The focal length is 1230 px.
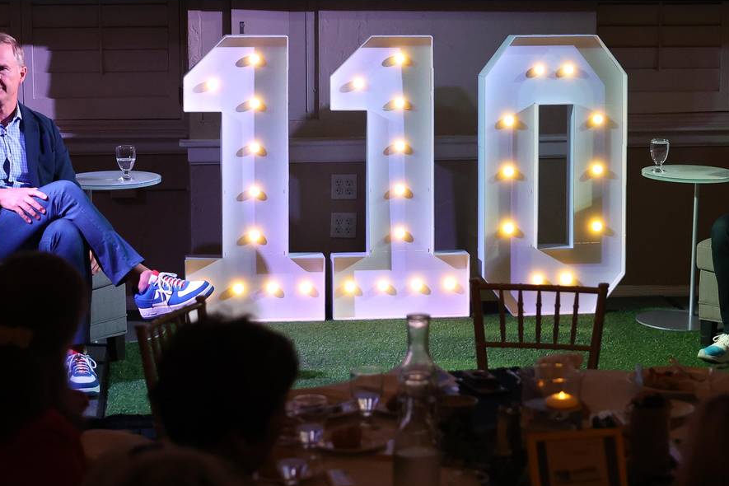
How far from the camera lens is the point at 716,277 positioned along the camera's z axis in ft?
16.3

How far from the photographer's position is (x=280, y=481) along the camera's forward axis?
206 centimetres

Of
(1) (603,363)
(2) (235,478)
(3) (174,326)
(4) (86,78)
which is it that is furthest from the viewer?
(4) (86,78)

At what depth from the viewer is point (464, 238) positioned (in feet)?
19.1

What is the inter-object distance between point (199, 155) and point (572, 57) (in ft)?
5.59

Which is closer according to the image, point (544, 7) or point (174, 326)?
point (174, 326)

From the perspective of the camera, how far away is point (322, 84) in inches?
220

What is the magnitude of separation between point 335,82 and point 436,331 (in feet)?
3.89

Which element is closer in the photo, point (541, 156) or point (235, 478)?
point (235, 478)

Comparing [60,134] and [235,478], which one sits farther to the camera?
[60,134]

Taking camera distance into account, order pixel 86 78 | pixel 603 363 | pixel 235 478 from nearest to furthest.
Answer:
pixel 235 478, pixel 603 363, pixel 86 78

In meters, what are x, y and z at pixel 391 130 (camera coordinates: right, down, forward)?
(0.11, -0.47, 5.12)

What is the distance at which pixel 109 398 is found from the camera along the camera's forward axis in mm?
4506

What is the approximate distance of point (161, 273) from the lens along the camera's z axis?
15.5 feet

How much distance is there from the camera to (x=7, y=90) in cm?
466

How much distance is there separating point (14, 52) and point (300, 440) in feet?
9.44

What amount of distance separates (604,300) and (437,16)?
108 inches

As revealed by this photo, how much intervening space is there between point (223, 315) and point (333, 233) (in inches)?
159

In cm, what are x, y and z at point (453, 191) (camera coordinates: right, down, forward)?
(42, -24, 579)

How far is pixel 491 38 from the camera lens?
18.4 ft

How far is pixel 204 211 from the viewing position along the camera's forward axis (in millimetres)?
5595

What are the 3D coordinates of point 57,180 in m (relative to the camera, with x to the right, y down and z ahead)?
(-1.17, -0.24, 4.73)

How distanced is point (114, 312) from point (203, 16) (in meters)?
1.43
